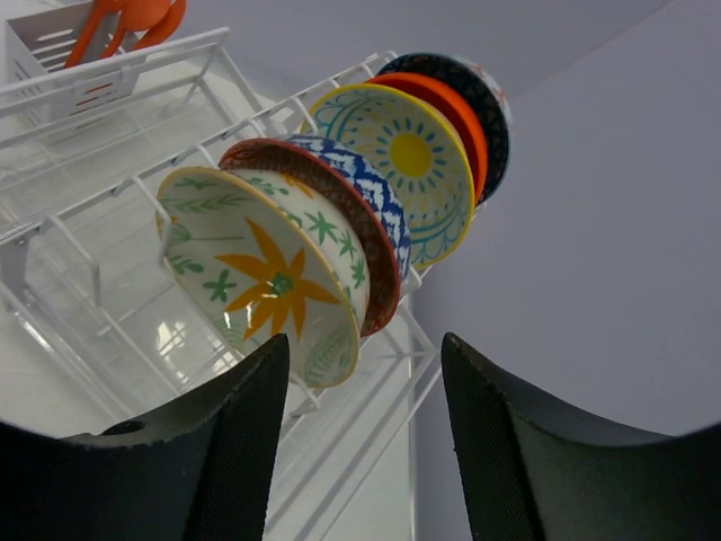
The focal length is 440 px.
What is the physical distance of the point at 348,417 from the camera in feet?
1.808

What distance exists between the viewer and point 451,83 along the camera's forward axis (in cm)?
27.7

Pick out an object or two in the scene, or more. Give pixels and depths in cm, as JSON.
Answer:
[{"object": "small utensil basket", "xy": [56, 51], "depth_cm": 33.0}, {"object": "dish rack", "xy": [101, 293], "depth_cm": 40.8}]

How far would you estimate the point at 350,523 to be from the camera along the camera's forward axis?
521mm

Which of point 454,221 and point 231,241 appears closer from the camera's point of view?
point 231,241

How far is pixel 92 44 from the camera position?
35.0 centimetres

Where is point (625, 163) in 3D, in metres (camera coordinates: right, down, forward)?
(0.296, -0.131, 0.506)

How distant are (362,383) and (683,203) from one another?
41.4 cm

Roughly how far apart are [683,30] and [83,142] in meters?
0.643

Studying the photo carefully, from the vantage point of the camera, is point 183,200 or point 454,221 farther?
point 454,221

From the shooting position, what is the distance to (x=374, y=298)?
210 mm

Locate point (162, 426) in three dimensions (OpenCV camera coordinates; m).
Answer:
(-0.034, 0.025, 0.073)

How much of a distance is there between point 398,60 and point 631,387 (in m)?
0.395

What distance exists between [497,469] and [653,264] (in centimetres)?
47.1

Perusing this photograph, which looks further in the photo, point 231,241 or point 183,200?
point 231,241

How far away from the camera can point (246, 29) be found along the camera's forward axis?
1.714ft

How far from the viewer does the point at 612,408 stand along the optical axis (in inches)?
18.25

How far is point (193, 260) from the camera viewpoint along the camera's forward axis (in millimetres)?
235
